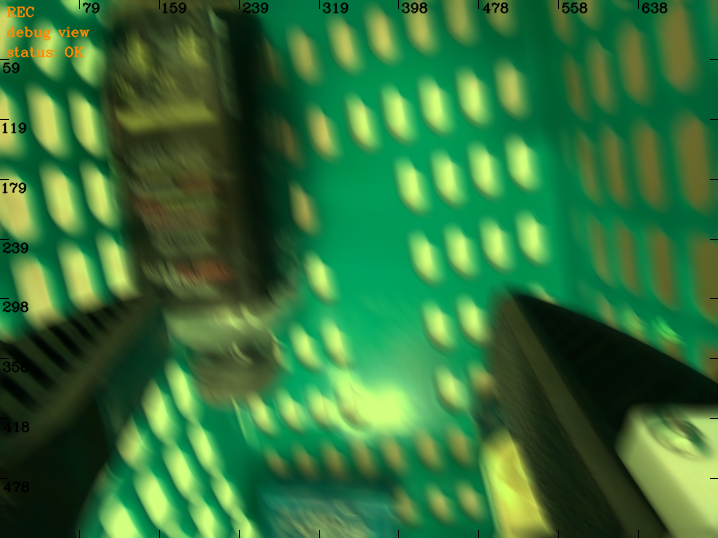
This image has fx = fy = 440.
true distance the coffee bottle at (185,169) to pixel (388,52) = 4.4 inches
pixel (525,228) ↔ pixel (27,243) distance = 8.3 inches
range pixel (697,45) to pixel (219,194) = 6.0 inches
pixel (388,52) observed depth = 8.1 inches
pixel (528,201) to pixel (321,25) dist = 5.1 inches
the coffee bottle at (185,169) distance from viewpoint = 6.3 inches
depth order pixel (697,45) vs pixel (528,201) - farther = pixel (528,201)
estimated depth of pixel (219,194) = 6.4 inches
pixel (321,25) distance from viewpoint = 8.1 inches
